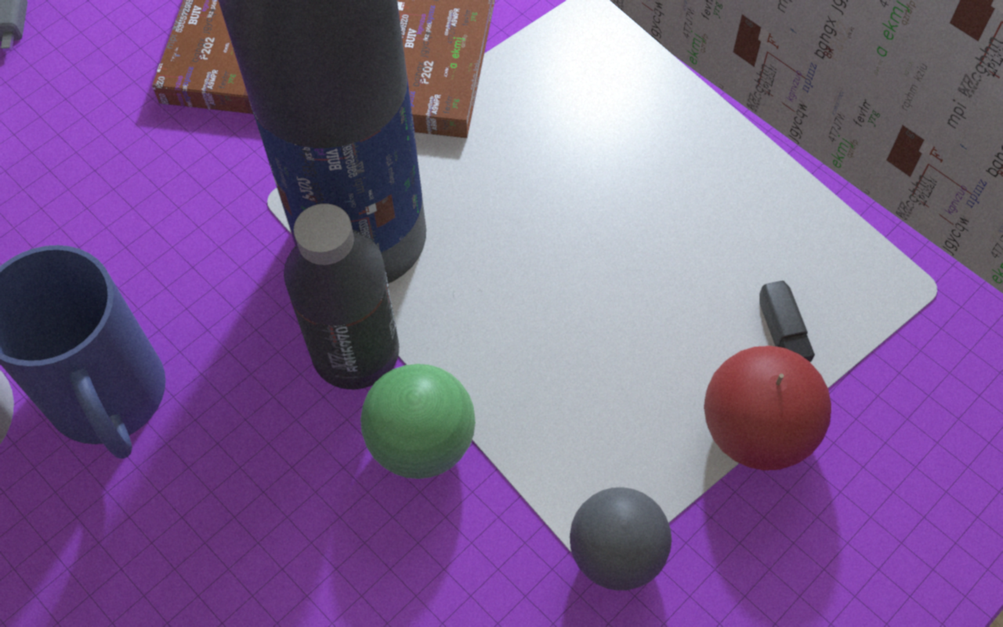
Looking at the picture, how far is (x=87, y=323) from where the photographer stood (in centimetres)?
74.0

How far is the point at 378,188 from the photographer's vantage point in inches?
26.96

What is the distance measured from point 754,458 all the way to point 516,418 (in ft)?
0.481

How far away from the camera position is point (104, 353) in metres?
0.655

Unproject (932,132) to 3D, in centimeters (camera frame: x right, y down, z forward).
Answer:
(42.3, -17.7, 116.9)

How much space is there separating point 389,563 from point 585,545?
12.1cm

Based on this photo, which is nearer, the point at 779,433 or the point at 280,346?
the point at 779,433

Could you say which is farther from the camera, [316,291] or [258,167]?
[258,167]

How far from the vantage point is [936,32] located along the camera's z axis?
1082 millimetres

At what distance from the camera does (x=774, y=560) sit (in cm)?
68.7

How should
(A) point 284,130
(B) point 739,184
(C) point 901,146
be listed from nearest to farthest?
(A) point 284,130
(B) point 739,184
(C) point 901,146

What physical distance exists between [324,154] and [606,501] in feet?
0.797

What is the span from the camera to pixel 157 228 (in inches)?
31.55

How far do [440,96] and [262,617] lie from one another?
0.368 m

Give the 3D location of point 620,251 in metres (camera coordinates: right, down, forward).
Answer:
(0.079, -0.041, 0.786)

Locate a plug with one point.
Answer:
(784, 319)

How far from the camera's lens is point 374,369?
726 millimetres

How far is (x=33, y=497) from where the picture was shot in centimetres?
71.2
